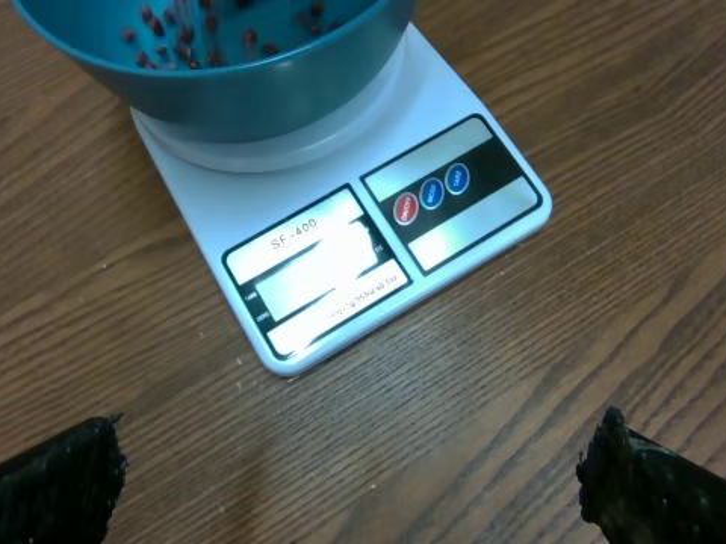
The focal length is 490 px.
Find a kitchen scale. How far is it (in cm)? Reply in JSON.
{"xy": [348, 212], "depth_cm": 22.5}
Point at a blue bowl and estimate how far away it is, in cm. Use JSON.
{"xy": [257, 98], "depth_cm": 17.1}
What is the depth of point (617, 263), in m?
0.230
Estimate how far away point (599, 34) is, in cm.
27.8
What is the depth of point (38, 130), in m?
0.277
